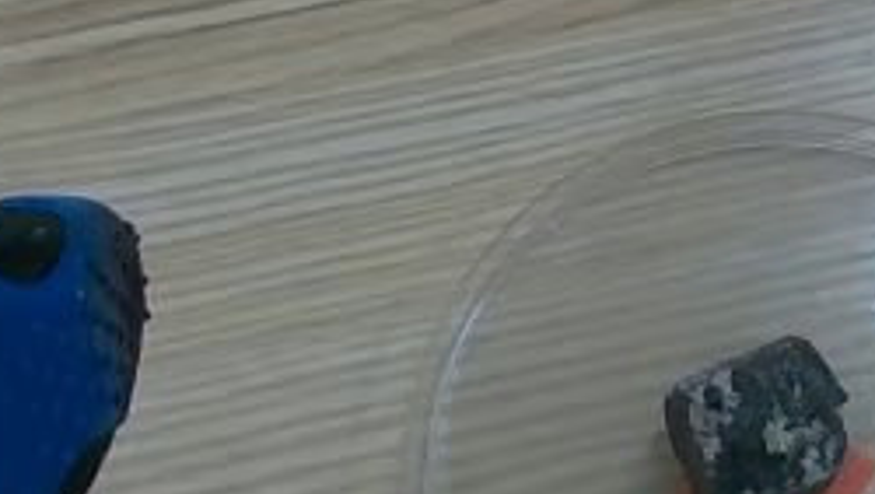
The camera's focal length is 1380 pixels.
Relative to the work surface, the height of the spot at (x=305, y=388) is 0 millimeters.
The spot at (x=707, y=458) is 16 millimeters above the work surface.
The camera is 178 millimeters above the work surface.
